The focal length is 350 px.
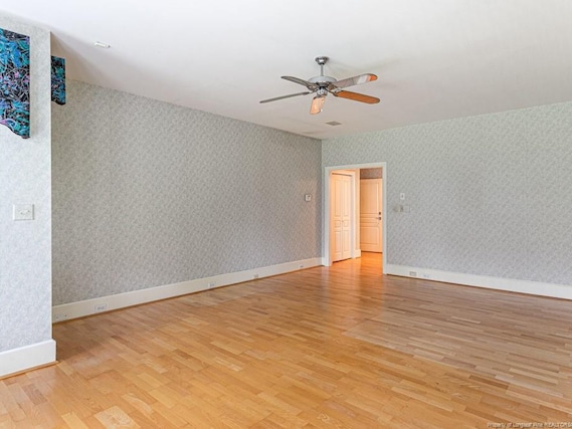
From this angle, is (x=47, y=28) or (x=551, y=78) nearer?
(x=47, y=28)

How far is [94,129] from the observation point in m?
4.21

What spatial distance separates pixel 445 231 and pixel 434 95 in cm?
249

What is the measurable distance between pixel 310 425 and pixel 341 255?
658cm

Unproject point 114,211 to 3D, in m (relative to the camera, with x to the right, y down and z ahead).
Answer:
(-2.19, -0.04, 4.39)

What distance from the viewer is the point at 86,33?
298 cm

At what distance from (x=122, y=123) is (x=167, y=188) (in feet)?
3.38

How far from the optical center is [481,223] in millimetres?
5807

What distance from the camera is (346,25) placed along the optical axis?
2.89 metres

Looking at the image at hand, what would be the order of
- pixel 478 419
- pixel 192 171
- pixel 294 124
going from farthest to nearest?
pixel 294 124 > pixel 192 171 > pixel 478 419

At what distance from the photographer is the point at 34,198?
2.84 m

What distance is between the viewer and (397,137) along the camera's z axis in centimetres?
667

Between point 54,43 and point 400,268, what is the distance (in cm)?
612

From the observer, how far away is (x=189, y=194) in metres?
5.20

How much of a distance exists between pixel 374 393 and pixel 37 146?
128 inches

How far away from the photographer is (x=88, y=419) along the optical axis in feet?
7.02

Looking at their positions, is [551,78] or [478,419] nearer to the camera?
[478,419]

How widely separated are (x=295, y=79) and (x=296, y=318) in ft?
8.61

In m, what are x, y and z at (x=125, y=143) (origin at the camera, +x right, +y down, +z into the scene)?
(-2.09, -0.93, 4.49)

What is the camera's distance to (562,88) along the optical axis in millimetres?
4484

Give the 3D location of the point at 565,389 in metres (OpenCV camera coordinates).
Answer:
(2.00, 1.25, 2.59)

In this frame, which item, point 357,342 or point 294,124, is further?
point 294,124

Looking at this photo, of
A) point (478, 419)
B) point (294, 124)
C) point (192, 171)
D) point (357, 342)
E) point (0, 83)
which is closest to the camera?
point (478, 419)
